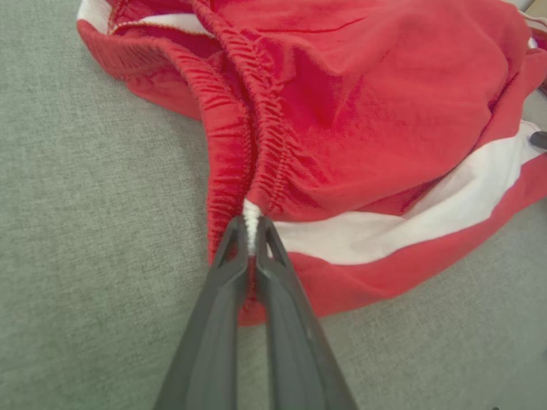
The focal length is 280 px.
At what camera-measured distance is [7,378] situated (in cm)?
6.8

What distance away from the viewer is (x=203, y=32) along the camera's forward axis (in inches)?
5.21

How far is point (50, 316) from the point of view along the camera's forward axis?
0.078 m

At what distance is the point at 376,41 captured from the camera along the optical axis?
0.145 m

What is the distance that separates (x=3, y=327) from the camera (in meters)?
0.072

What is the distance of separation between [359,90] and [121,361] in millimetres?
155

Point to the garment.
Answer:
(359, 113)

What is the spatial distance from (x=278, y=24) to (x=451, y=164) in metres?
0.117

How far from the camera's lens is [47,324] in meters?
0.077

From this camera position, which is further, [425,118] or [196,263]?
[425,118]

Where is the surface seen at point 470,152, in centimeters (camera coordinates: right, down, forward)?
(10.6, -2.8, 15.9)

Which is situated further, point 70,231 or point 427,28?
point 427,28

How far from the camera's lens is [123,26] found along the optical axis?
12.6 centimetres

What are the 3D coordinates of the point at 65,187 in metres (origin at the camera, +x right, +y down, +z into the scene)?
(-0.080, -0.007, 0.097)

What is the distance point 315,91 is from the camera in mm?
135

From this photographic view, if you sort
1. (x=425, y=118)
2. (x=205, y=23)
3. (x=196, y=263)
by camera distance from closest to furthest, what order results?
(x=196, y=263)
(x=205, y=23)
(x=425, y=118)

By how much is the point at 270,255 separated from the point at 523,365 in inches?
6.65

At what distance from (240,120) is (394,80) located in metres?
0.088
